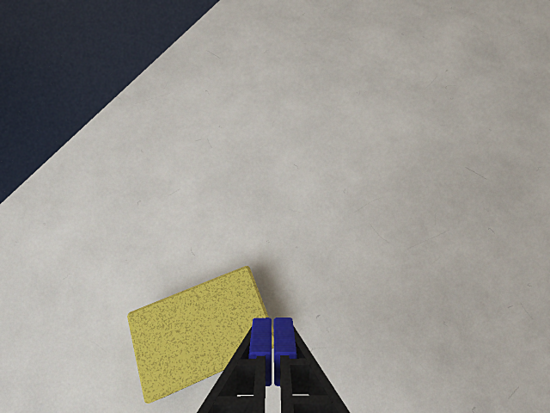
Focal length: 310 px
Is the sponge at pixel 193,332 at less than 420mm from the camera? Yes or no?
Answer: yes
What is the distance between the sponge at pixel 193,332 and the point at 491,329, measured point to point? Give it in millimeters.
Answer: 217mm
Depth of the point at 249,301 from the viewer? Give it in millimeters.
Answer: 214mm
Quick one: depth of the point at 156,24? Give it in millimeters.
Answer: 1589mm
